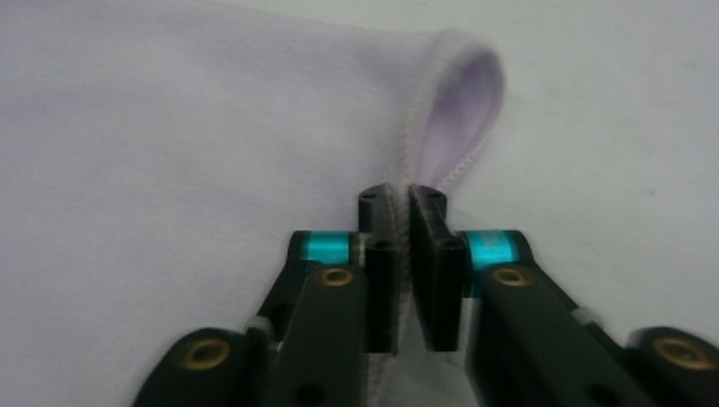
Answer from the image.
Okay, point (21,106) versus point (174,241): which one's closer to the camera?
point (174,241)
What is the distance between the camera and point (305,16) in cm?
17.0 centimetres
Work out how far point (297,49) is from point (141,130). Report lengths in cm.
7.1 centimetres
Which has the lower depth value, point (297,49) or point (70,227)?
point (70,227)
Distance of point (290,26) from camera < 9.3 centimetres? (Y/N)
N
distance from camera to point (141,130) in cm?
15.0 centimetres
